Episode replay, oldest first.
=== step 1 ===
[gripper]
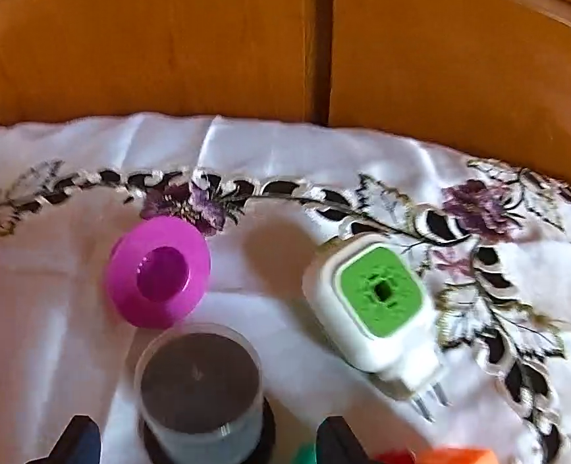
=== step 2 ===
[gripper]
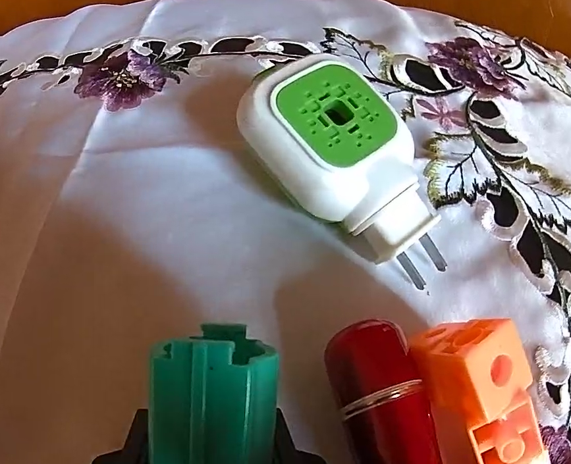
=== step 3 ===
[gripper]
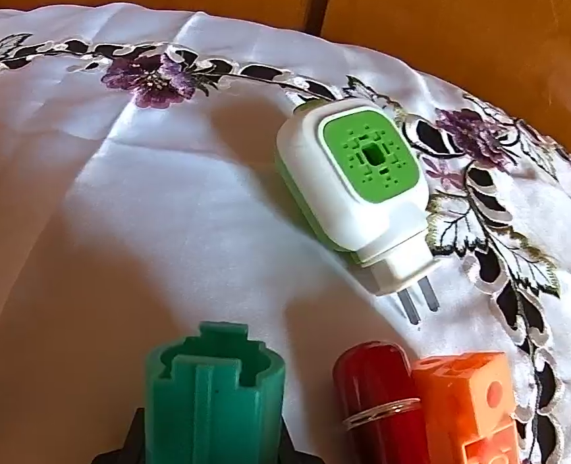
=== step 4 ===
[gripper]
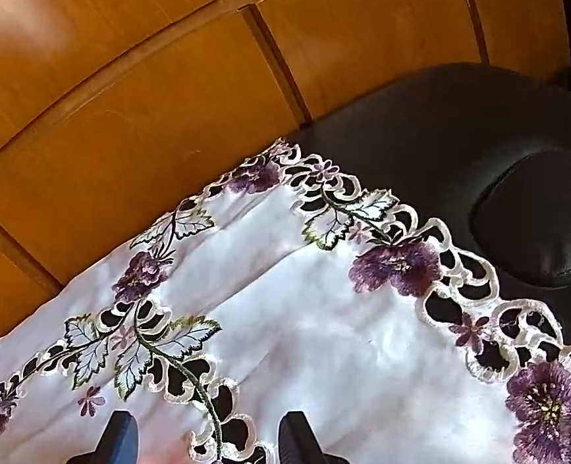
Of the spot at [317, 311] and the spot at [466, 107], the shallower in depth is the spot at [317, 311].
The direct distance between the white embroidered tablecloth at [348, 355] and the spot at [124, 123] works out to 34.4 cm.
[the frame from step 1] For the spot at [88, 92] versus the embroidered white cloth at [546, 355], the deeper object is the spot at [88, 92].
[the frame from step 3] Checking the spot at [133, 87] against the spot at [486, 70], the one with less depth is the spot at [133, 87].
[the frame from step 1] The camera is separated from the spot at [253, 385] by 12.3 cm.
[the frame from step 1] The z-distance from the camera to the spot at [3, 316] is 19.1 cm.
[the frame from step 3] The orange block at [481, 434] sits 9.9 cm from the camera.
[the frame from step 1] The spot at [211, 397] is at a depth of 11.7 cm.
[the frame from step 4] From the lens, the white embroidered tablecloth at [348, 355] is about 23.2 cm away.
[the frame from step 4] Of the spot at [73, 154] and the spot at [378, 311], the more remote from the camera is the spot at [73, 154].
